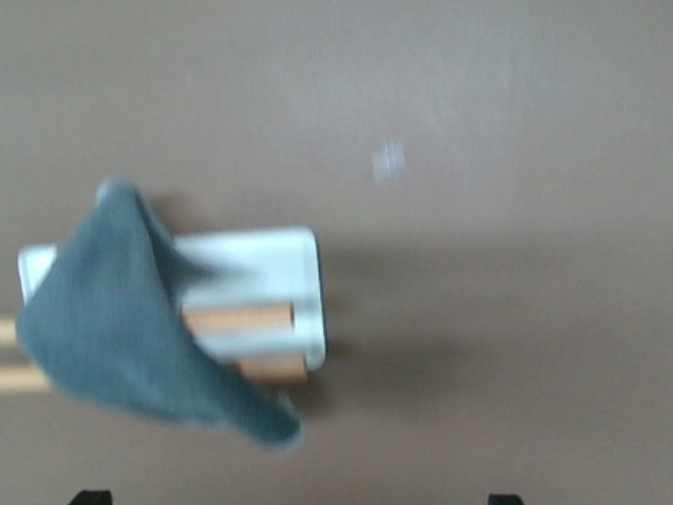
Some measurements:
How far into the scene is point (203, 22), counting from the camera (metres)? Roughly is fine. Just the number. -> 0.47
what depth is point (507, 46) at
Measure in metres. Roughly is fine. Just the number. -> 0.46
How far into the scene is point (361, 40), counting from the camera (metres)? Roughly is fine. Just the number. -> 0.47
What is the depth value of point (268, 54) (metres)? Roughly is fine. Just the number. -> 0.47
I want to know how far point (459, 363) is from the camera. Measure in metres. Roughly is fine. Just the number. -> 0.50
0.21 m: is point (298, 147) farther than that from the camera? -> Yes
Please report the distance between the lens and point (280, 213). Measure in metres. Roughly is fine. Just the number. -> 0.49
